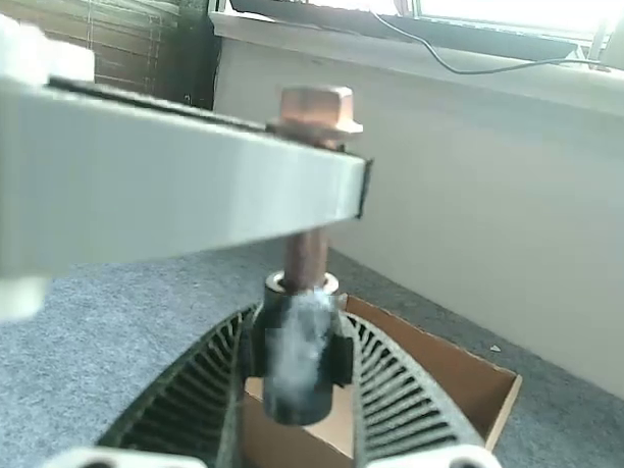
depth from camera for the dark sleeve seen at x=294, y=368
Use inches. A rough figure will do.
It's about 4 in away.
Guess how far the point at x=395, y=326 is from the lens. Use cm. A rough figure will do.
I'd say 38 cm.
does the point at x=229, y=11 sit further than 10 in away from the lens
yep
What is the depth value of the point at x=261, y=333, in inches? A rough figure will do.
Estimated at 4 in.
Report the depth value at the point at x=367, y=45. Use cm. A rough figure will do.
Depth: 51 cm.
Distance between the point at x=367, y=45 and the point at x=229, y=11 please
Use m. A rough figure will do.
Best guess: 0.27 m.
